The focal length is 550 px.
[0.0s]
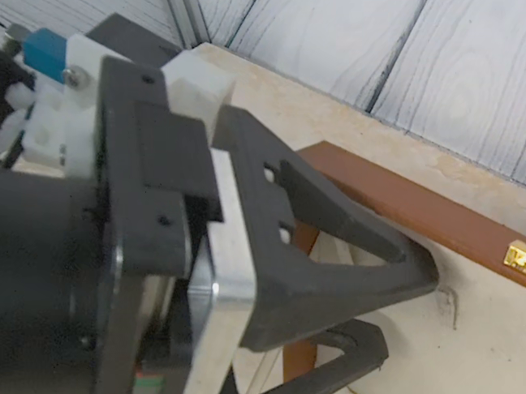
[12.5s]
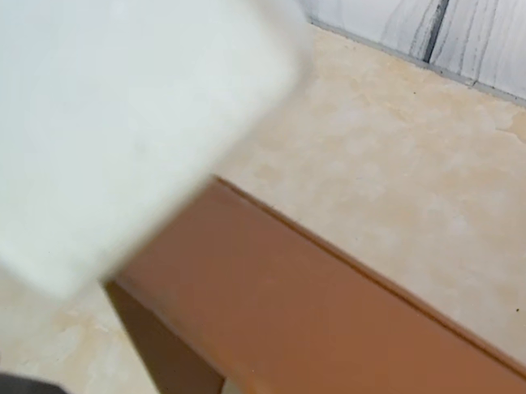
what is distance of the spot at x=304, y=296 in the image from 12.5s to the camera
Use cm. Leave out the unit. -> 9.3
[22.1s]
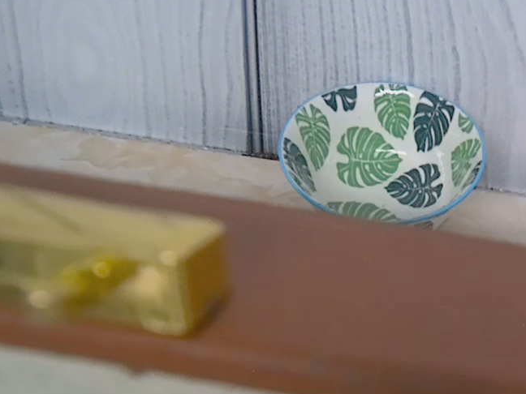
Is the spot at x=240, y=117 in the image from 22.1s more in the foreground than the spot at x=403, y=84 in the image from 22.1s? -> no
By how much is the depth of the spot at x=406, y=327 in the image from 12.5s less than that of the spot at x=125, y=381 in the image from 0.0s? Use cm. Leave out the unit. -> 5.6
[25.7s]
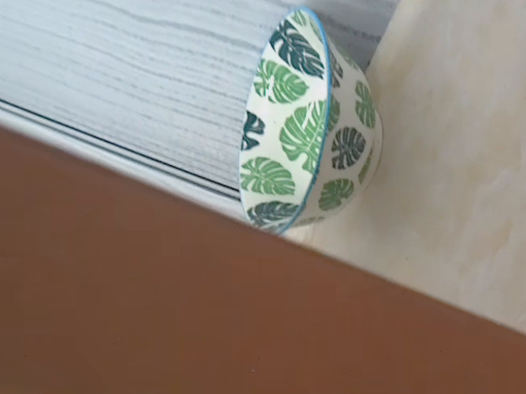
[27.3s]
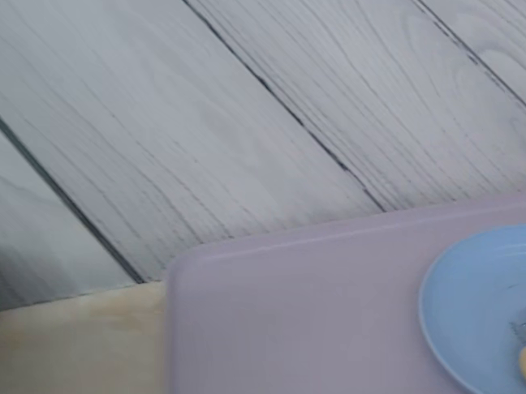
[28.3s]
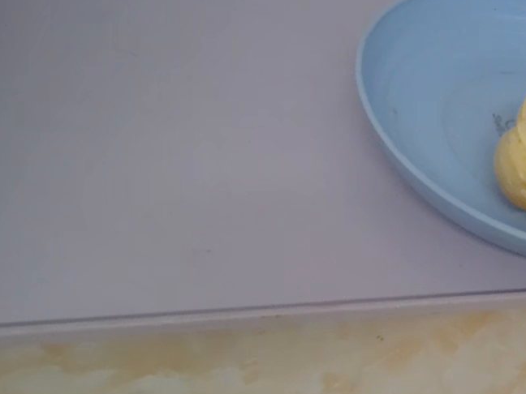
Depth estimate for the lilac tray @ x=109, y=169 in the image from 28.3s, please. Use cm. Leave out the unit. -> 25.3
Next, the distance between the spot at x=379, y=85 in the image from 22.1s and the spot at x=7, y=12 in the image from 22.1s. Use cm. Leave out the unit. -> 24.5
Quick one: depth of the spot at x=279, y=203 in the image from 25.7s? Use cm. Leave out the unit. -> 36.5
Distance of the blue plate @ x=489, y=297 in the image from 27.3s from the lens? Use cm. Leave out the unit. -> 38.5
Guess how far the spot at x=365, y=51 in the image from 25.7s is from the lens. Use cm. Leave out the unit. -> 36.4
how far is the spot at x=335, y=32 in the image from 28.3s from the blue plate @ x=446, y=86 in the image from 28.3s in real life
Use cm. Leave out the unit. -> 7.0
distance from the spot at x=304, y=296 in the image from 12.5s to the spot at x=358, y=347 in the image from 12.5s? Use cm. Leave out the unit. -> 1.4
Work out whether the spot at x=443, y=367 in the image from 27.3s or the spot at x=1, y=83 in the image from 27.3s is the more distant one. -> spot at x=1, y=83 in the image from 27.3s
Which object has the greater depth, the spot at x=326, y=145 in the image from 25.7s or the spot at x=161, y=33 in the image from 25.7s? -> spot at x=161, y=33 in the image from 25.7s
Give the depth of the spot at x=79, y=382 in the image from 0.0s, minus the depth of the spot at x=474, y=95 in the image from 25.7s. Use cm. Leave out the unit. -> -11.7
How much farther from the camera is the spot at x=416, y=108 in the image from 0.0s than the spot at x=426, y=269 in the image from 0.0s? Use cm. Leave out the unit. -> 40.1
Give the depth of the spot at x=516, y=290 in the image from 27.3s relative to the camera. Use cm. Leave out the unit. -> 38.4
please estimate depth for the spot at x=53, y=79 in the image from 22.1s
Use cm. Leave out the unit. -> 46.6
